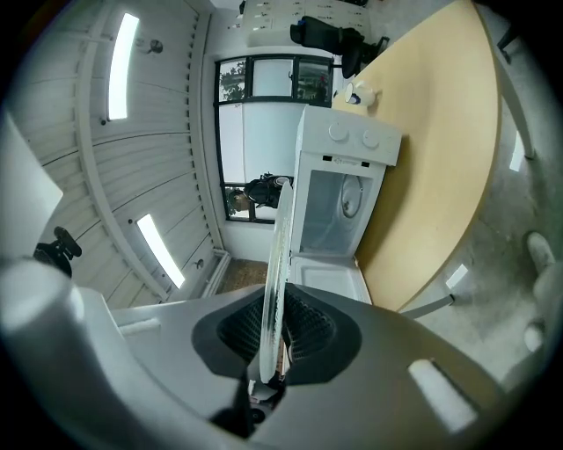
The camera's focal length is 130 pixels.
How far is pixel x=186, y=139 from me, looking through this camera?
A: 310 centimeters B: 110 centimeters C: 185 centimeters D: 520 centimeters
C
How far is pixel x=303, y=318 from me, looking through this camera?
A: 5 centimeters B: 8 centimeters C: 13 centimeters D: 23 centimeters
B
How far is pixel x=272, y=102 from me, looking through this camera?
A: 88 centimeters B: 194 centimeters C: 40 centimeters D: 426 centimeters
B
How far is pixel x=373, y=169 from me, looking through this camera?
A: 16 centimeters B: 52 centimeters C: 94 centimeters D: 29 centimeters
D
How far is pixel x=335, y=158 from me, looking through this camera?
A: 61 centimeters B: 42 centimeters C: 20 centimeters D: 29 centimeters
D
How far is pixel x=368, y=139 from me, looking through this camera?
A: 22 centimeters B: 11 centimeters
A
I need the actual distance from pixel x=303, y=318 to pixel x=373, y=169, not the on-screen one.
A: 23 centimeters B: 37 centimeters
B
